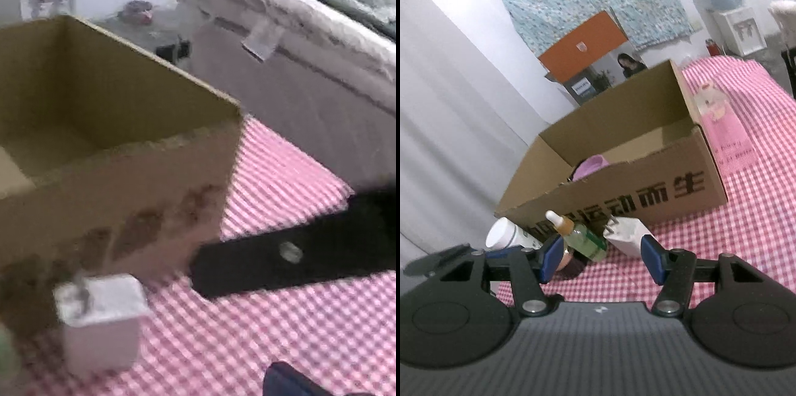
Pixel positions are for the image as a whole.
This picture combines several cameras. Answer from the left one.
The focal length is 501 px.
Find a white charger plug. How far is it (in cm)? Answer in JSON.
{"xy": [102, 333], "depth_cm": 25.1}
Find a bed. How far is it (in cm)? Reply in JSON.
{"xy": [388, 69], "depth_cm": 54.5}
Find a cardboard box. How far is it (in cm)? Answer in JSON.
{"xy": [58, 254], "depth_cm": 25.3}
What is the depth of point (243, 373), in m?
0.278
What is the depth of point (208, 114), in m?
0.295
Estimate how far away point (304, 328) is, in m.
0.303
